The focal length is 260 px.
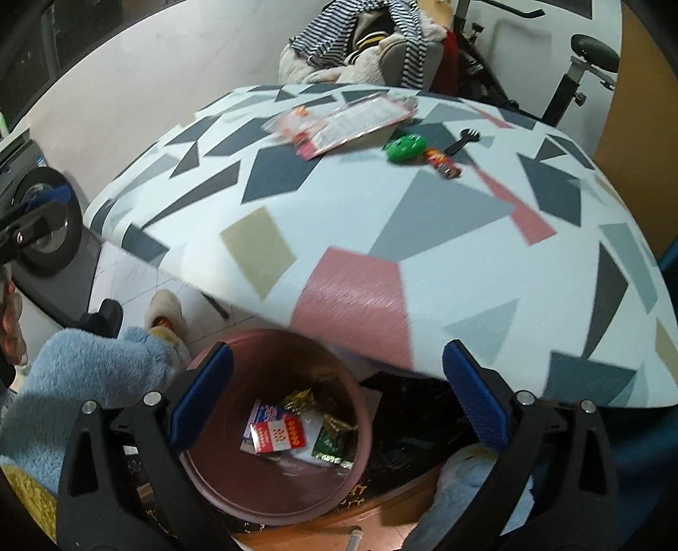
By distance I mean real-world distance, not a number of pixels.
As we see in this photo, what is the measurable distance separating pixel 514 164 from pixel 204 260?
375 millimetres

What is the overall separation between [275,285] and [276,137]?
0.259 metres

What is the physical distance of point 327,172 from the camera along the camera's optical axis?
26.4cm

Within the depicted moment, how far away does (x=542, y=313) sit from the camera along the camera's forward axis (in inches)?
5.73

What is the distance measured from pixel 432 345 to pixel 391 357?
1.07 inches

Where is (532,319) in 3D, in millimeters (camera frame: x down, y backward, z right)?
(34, -145, 136)

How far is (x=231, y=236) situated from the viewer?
218 millimetres

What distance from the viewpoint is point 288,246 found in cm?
20.4

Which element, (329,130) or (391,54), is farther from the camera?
(391,54)

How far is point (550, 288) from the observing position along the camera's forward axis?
0.513 feet

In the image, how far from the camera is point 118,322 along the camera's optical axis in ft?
2.322

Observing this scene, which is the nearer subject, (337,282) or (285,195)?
(337,282)

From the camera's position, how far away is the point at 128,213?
276mm

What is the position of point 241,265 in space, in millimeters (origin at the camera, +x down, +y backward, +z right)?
(-5, -198, -78)

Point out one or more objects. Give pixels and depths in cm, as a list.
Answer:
- pink bin (220, 475): 28.9 cm

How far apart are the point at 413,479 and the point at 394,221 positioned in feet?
1.872

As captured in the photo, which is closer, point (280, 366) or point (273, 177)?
point (273, 177)

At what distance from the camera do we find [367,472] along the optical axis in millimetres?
458
